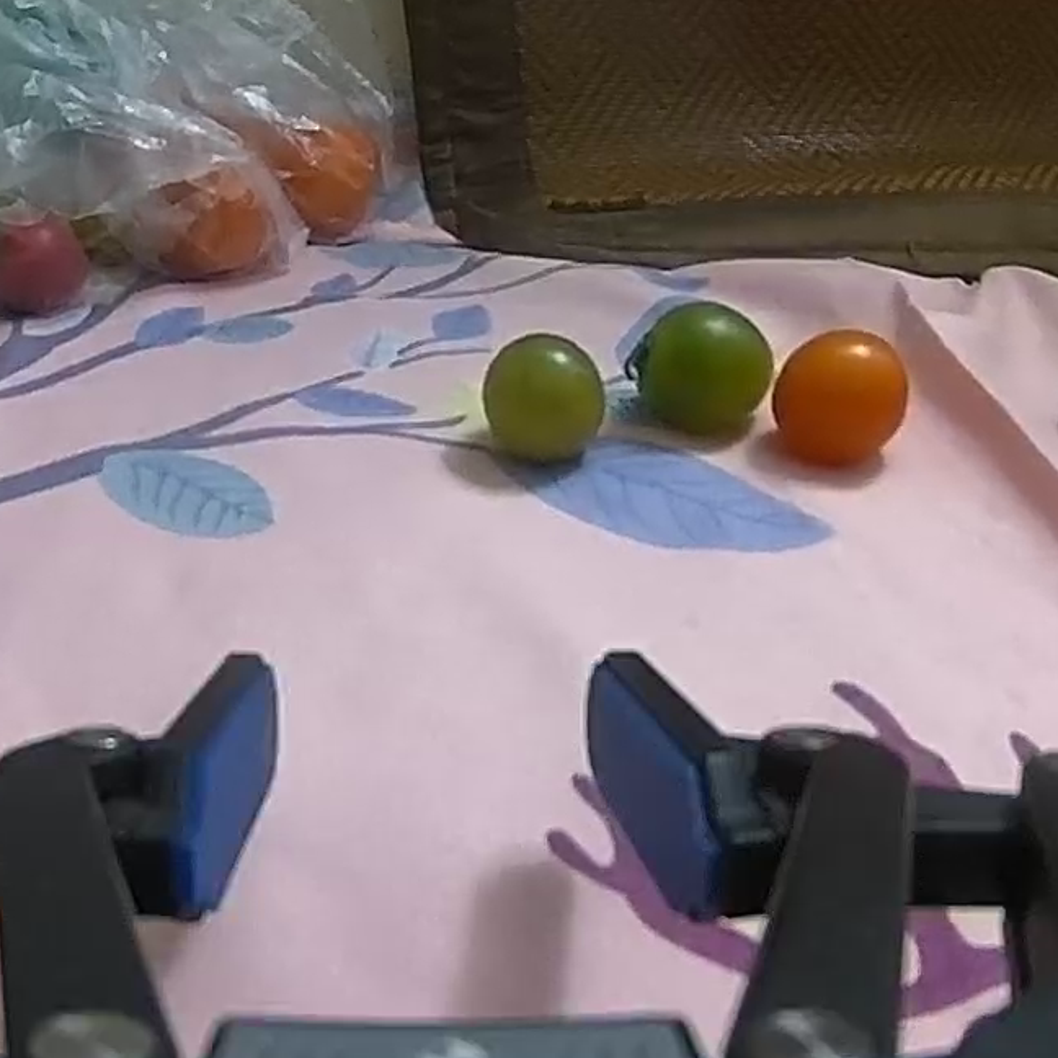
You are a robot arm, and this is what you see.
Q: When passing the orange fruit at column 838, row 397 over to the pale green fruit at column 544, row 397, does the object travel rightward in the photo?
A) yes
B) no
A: B
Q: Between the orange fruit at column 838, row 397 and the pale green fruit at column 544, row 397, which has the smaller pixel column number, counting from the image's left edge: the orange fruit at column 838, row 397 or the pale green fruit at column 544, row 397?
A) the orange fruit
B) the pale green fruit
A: B
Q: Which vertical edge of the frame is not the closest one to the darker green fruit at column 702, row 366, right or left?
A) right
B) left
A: B
